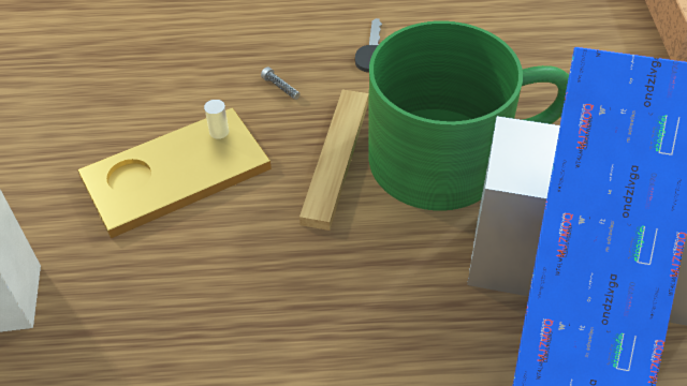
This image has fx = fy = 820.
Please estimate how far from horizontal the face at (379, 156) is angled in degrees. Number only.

89

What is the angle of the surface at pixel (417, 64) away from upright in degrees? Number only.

0

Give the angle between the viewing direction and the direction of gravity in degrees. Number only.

39

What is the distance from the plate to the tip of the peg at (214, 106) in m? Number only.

0.023

